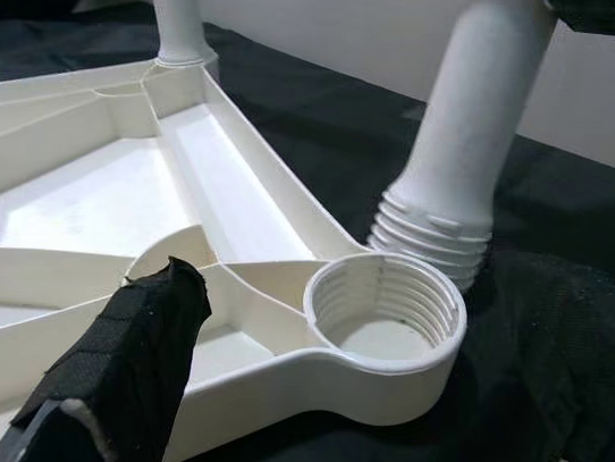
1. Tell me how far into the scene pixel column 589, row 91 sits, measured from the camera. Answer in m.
0.376 metres
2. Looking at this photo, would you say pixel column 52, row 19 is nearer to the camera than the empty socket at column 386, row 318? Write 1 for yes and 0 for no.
0
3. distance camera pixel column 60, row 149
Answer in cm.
34.4 centimetres
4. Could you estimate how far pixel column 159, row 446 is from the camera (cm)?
7.9 centimetres
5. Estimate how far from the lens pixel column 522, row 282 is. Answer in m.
0.090 metres
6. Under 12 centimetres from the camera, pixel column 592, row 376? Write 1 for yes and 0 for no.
1
